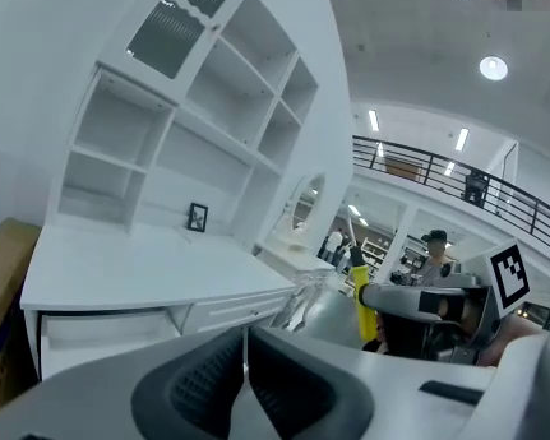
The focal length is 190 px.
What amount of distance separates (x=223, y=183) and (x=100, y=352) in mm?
1022

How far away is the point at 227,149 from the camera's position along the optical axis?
1.016 metres

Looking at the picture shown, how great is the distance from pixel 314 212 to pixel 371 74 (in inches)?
148.42

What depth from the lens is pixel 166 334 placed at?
0.459 m

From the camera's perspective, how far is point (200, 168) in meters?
0.991

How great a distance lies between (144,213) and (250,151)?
59.7 cm

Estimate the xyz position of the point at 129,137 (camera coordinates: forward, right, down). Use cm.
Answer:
(64.5, -59.5, -36.4)

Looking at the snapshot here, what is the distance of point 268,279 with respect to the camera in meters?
0.857

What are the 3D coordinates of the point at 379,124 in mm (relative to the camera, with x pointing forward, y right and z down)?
(4276, 2556, -2294)

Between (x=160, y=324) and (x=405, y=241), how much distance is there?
4.376 m

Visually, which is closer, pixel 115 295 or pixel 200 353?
pixel 200 353

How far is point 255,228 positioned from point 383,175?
393.4 centimetres

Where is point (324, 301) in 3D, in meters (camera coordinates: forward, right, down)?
(3.245, 0.904, 1.422)

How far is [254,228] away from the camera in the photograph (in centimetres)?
118.9

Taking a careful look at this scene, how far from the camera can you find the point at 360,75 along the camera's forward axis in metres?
3.688

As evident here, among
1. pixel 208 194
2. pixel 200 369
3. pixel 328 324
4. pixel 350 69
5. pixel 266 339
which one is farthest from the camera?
pixel 350 69

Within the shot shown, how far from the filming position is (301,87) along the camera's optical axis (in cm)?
115.5

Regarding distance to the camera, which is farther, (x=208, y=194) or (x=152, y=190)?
(x=208, y=194)

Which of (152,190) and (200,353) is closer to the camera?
(200,353)

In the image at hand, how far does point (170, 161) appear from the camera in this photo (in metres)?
0.843

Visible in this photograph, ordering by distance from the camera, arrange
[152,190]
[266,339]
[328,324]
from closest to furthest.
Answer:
[266,339]
[152,190]
[328,324]

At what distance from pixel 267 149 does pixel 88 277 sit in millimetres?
1144

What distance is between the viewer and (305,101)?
113.7cm
